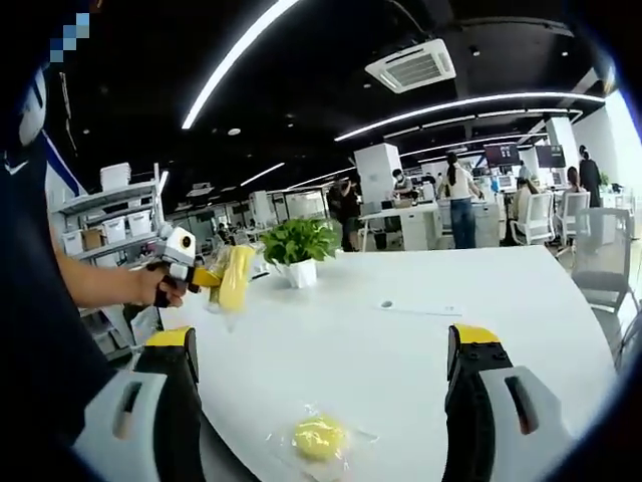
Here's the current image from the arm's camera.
The wrapped block at (235, 276) and the spot at (361, 346) differ in depth, and the closer of them is the wrapped block at (235, 276).
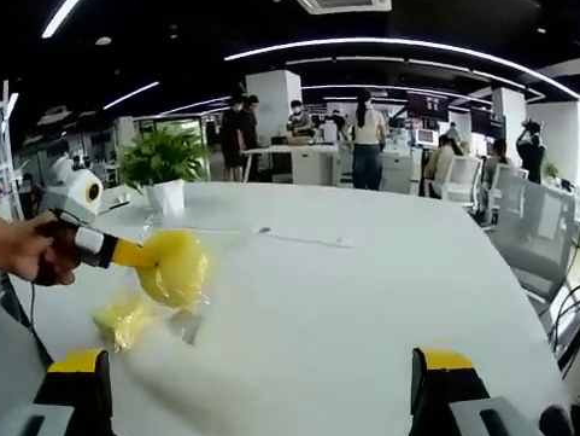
The paler yellow block at (123, 318) and the spot at (443, 99) differ in depth, and the closer of them is the paler yellow block at (123, 318).
